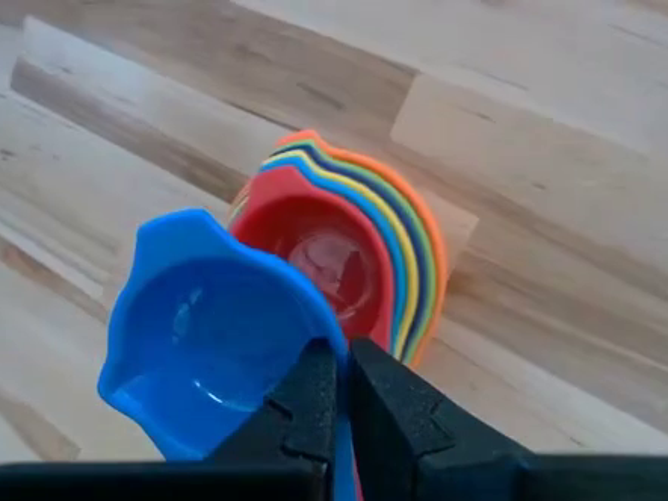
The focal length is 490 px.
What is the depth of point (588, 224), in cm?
18.6
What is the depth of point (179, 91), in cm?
25.1
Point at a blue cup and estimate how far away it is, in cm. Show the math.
Position in the image: (200, 341)
Edges: (98, 383), (299, 271)
Span in pixels = √((299 - 98)² + (383 - 271)²) = 230 px
True span ≈ 5.4 cm
Depth = focal length · true span / span in pixels = 490 · 5.4 / 230 = 11.5 cm
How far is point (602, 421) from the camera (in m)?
0.191
